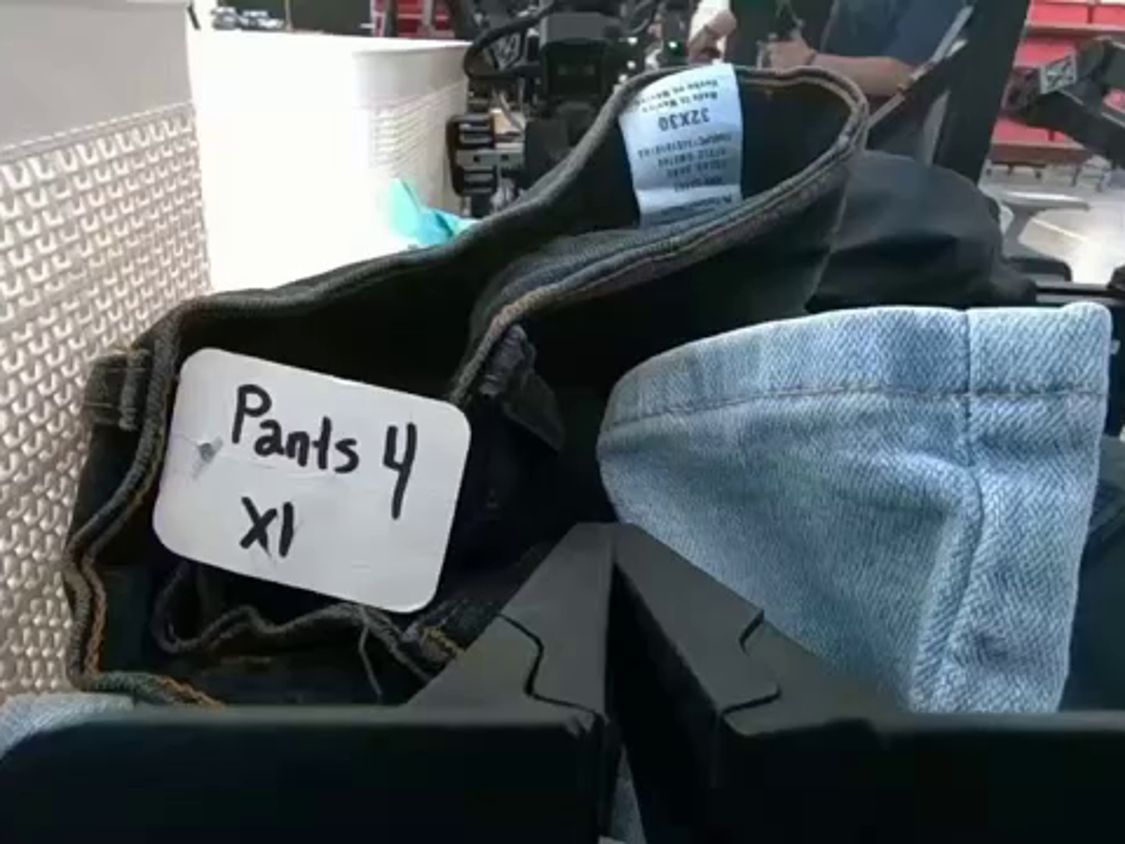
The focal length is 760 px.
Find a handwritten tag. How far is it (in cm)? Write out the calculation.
Pixel: (312, 458)
Opposite edges: (168, 448), (453, 514)
Apparent size = √((453 - 168)² + (514 - 448)²) = 293 px
Actual size ≈ 5.1 cm
Distance = focal length · actual size / apparent size = 760 · 5.1 / 293 = 13.2 cm
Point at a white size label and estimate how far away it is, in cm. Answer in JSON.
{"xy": [683, 118], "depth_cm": 19.2}
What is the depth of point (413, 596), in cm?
12.9
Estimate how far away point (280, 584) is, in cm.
13.1
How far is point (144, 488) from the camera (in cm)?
12.9
